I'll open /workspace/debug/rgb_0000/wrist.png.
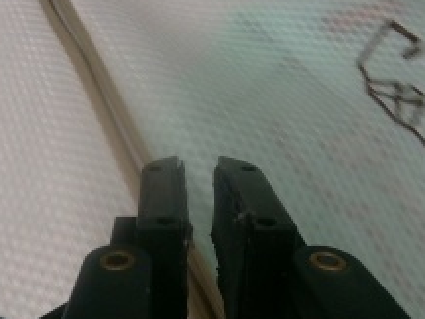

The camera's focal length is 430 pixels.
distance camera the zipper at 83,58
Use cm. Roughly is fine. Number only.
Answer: 18
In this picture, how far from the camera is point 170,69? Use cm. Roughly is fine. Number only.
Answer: 18
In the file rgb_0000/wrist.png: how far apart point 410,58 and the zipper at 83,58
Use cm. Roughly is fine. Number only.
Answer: 13
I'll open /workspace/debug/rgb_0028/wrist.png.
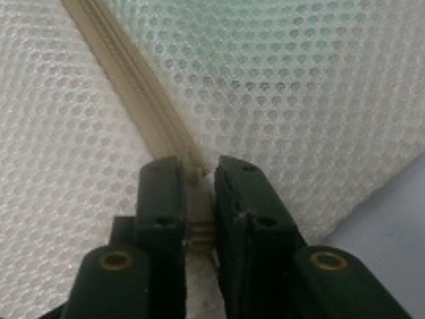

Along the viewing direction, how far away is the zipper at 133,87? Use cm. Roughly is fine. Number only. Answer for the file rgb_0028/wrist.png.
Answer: 12
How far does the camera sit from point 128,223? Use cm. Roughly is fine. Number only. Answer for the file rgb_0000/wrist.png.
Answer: 8
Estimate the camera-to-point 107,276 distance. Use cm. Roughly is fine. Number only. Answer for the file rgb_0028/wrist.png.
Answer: 7
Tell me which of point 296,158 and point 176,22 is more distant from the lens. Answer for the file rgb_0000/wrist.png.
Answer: point 176,22
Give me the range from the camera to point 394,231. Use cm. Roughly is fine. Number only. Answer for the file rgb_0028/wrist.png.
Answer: 13
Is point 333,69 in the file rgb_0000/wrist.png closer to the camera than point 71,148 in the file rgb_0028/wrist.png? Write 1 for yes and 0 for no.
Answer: 0
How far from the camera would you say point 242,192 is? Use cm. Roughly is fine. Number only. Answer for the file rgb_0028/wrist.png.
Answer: 9
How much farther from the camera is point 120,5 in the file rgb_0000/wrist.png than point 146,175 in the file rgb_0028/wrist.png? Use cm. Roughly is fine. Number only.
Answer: 10
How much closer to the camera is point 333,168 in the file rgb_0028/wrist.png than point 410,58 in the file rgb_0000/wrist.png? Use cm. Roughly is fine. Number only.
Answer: 8
